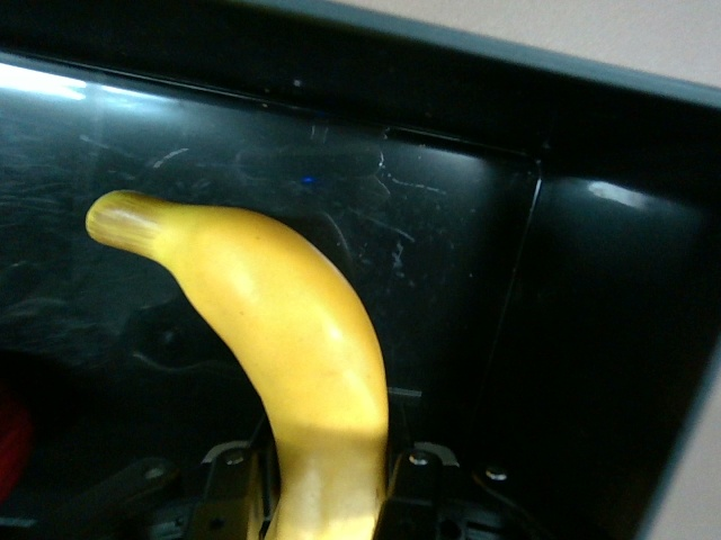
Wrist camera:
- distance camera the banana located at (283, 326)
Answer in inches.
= 4.4
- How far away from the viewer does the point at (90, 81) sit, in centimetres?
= 16.5
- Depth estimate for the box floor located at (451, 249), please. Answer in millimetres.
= 193
